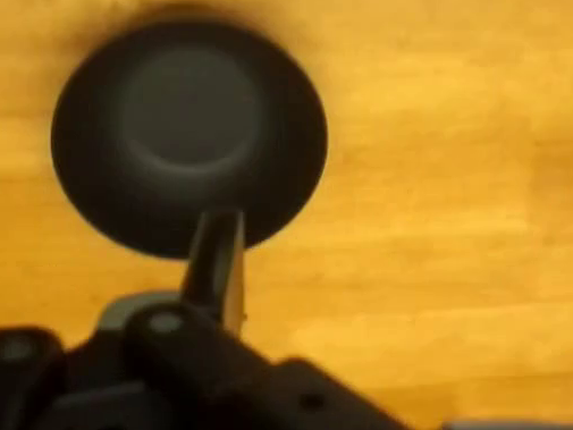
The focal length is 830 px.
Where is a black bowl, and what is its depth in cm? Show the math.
Position in the image: (187, 135)
Opposite edges: (53, 163), (323, 111)
Apparent span = √((323 − 53)² + (163 − 111)²) = 275 px
Physical span ≈ 17.4 cm
Distance from the camera = focal length × physical span ÷ apparent span = 830 × 17.4 ÷ 275 = 52.5 cm
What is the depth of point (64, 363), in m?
0.108
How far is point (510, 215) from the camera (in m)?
0.655
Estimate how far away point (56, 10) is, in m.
0.541
